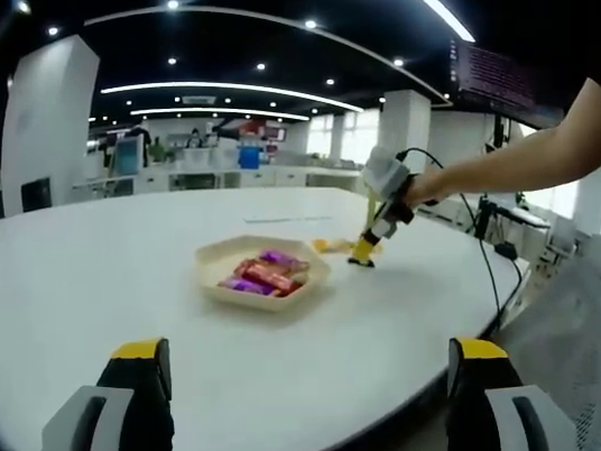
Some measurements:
<question>In terms of depth, which comes first from the camera: point column 155, row 349 or point column 279, row 75? Answer in JSON.</question>
<answer>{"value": "point column 155, row 349"}</answer>
<question>Estimate the distance from the camera to point column 233, row 371. Report lengths in centimeters. Answer in JSON.</question>
<answer>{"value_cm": 18.7}</answer>
<question>Is point column 460, row 139 nearer the camera than point column 288, row 439 is? Answer in JSON.</question>
<answer>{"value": false}</answer>
<question>Tell me if point column 310, row 405 is nearer to the camera than 30 cm. Answer in JSON.</question>
<answer>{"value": true}</answer>
<question>Range to point column 482, row 139, in centimeters? Answer in JSON.</question>
<answer>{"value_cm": 332.4}</answer>
<question>Could you tell me how far apart point column 288, row 439 and point column 310, row 405 really are, in centimeters? Answer in JSON.</question>
<answer>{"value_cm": 3.9}</answer>
